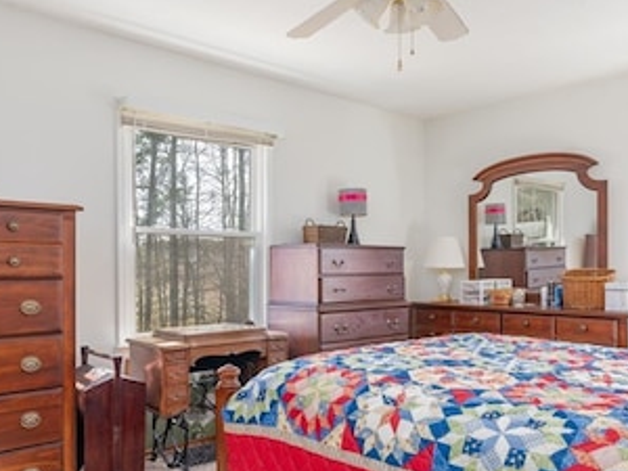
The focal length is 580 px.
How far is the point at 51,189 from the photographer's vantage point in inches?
131

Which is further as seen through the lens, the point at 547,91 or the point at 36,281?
the point at 547,91

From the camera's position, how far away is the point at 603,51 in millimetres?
3878

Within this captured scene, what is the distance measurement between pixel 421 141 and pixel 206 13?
287 centimetres

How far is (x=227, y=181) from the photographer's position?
13.6ft

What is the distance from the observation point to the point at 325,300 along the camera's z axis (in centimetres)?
398

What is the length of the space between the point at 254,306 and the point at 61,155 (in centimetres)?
167

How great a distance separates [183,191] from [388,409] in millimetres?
2574

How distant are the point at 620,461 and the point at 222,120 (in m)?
3.36

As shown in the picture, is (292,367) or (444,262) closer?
(292,367)

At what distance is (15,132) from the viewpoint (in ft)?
10.5

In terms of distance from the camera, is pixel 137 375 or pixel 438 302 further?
pixel 438 302

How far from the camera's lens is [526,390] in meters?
1.80

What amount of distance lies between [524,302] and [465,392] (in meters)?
3.09

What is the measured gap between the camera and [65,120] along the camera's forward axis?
3402 millimetres

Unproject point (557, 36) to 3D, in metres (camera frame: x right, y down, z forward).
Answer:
(1.45, -1.17, 3.61)

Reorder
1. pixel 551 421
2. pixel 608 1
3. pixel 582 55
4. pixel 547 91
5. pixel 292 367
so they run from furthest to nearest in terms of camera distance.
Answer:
pixel 547 91 > pixel 582 55 > pixel 608 1 > pixel 292 367 > pixel 551 421

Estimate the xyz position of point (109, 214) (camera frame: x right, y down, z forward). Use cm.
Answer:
(-125, -11, 353)

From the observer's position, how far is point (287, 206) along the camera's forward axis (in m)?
4.46

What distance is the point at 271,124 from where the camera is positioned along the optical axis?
4.39 metres

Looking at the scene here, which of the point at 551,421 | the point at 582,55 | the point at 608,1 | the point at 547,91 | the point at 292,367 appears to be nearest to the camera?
the point at 551,421

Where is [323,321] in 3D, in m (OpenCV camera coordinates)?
(0.06, 0.60, 3.93)

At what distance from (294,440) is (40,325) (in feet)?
4.49
